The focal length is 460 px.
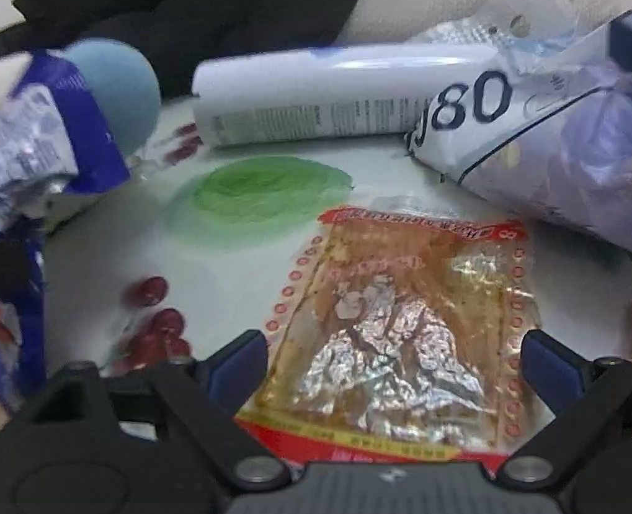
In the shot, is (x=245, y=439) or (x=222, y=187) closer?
(x=245, y=439)

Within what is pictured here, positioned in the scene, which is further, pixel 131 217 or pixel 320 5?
pixel 320 5

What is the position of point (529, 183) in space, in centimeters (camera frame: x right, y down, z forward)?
(8.5, -2.9, 16.8)

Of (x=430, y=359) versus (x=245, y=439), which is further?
(x=430, y=359)

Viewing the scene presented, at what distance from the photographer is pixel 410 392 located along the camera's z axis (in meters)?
0.157

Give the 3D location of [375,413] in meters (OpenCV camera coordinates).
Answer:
(0.019, 0.055, 0.153)

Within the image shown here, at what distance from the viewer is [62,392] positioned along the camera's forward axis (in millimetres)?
79

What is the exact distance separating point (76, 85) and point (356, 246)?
14.6cm

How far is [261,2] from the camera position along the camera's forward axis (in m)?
0.370

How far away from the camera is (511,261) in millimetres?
189

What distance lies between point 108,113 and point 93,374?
0.449 ft

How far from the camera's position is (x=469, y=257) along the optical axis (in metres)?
0.191

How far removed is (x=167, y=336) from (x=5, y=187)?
93mm

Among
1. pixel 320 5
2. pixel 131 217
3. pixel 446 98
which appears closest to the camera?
pixel 446 98

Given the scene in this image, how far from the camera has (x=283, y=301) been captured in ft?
0.643

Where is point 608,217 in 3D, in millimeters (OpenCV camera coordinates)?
(104, -13, 140)

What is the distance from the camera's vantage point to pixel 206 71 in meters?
0.271

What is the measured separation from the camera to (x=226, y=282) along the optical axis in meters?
0.211

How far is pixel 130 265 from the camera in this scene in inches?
8.97

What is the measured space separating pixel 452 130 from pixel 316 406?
6.03 inches

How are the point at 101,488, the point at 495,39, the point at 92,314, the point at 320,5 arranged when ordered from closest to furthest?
the point at 101,488 → the point at 92,314 → the point at 495,39 → the point at 320,5

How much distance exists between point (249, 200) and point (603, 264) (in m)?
0.188

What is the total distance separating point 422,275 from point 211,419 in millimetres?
132
